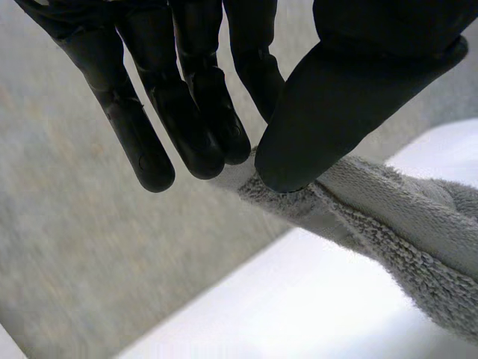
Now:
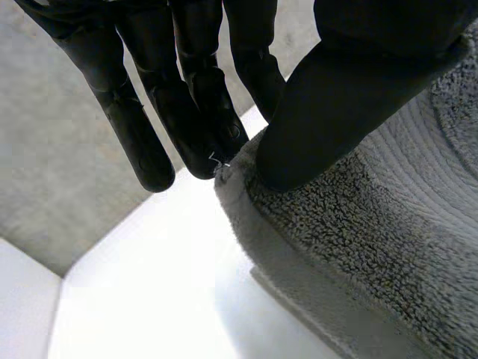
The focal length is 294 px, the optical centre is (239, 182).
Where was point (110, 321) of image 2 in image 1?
out of view
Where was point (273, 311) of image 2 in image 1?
out of view
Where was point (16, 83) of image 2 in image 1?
[80, 198]
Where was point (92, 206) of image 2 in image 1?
[114, 320]
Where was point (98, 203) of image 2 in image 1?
[121, 318]
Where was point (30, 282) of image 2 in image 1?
out of view
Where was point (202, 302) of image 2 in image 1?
out of view
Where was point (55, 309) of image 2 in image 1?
out of view
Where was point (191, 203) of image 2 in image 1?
[218, 341]
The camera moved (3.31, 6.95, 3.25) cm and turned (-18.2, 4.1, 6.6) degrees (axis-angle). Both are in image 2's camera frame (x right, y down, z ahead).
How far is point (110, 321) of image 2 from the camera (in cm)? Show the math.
Match in image 1: out of view, so can't triangulate
Depth by eye ≈ 40.0 cm
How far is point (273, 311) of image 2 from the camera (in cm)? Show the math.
Match in image 1: out of view, so can't triangulate
Depth by eye ≈ 25.9 cm
